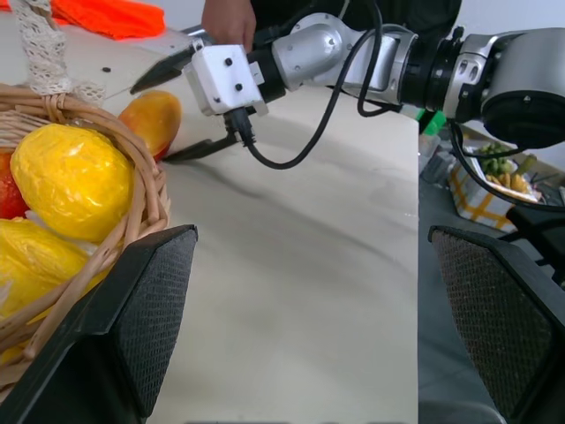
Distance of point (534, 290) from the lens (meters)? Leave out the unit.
0.063
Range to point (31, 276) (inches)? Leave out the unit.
6.4
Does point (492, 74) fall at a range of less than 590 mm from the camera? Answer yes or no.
Yes
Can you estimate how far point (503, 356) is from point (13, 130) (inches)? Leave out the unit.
10.7
